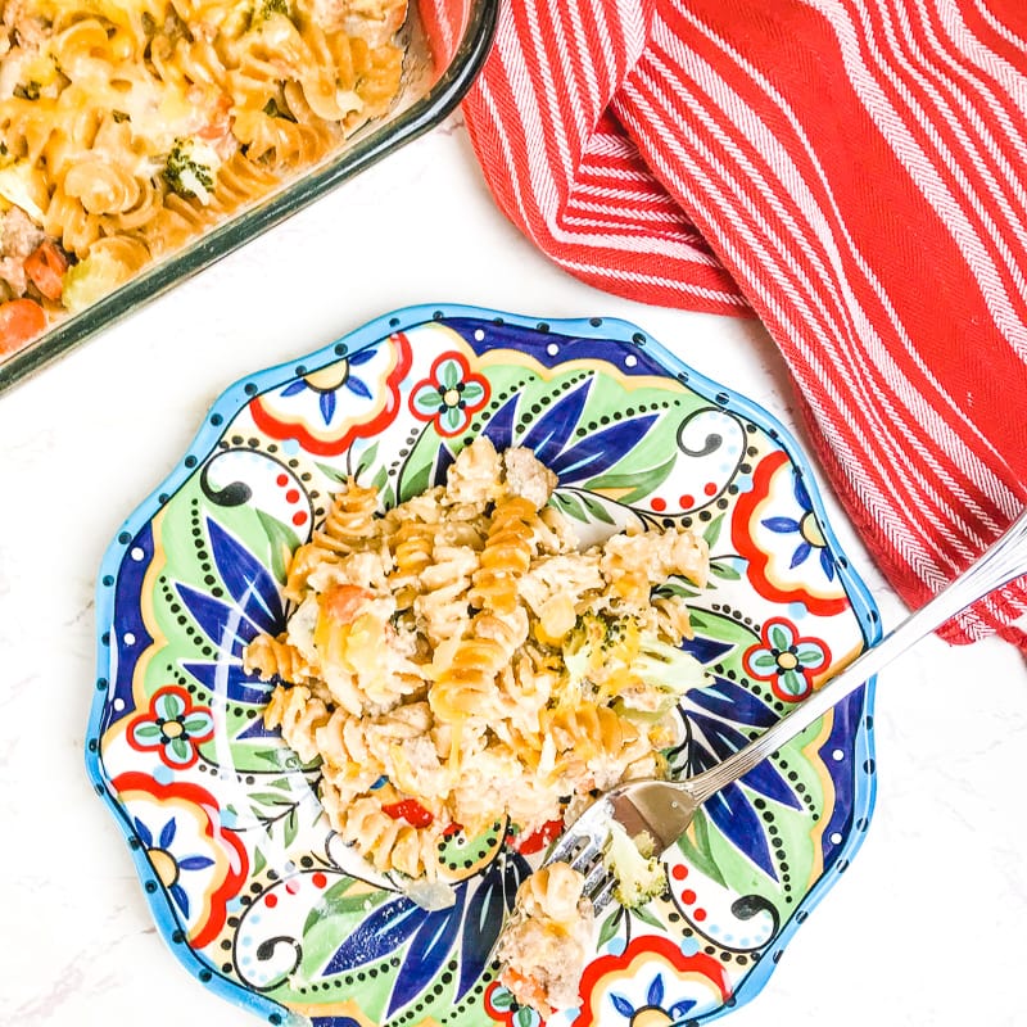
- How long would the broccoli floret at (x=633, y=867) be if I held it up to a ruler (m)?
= 0.026
